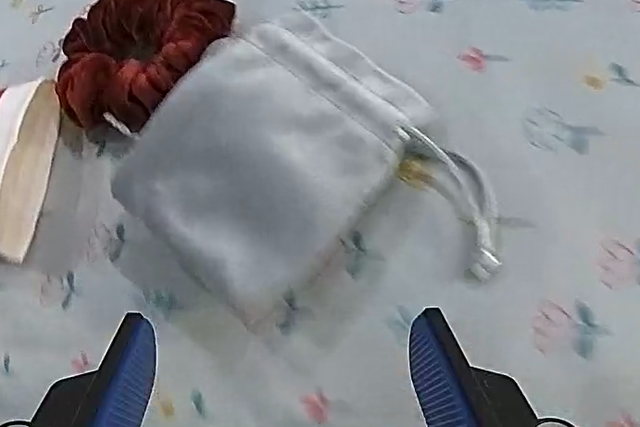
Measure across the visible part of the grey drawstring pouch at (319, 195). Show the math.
Physical size ≈ 9.4 cm
Edges: (226, 301), (415, 89)
Size in pixels = √((415 - 226)² + (301 - 89)²) = 284 px
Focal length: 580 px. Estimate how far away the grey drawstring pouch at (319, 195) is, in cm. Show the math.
Distance from the camera = focal length × physical size / size in pixels = 580 × 9.4 / 284 = 19.2 cm
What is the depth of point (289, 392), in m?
0.179
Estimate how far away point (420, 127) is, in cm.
19.5
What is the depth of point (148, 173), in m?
0.190
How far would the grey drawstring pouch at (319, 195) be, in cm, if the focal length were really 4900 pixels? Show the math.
Distance from the camera = focal length × physical size / size in pixels = 4900 × 9.4 / 284 = 162.2 cm
